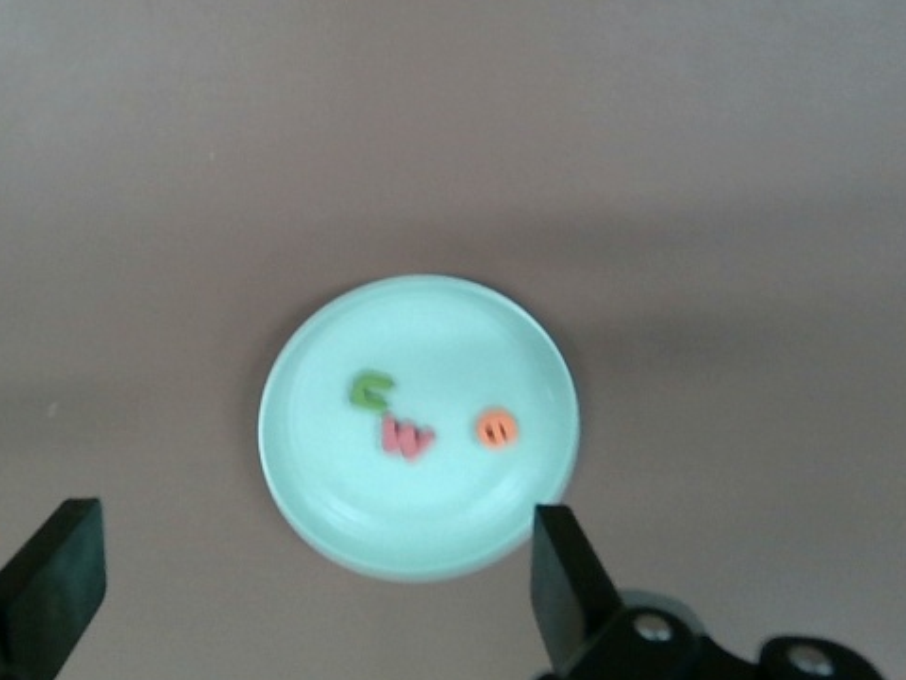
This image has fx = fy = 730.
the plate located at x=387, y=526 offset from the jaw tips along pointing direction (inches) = 11.8
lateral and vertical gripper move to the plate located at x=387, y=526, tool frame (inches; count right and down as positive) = [0.9, 6.1]
